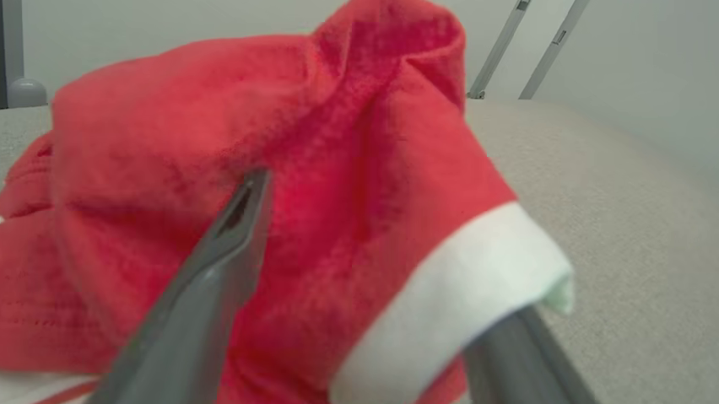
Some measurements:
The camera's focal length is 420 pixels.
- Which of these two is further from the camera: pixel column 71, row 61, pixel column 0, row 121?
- pixel column 71, row 61
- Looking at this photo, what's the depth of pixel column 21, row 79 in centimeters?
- 47.2 cm
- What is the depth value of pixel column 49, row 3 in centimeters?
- 43.7 cm
